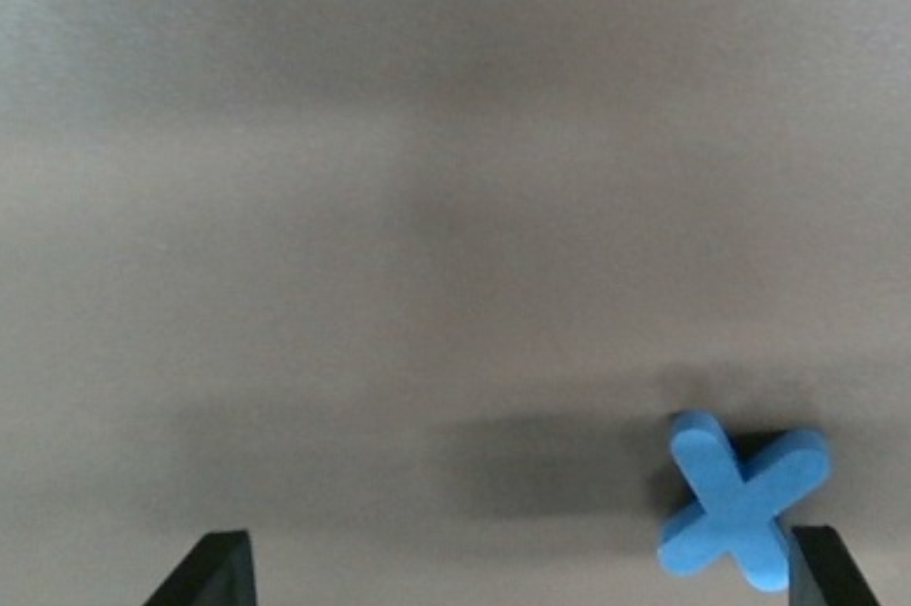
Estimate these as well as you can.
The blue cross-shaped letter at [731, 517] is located 3.8 cm from the end effector's fingertips.
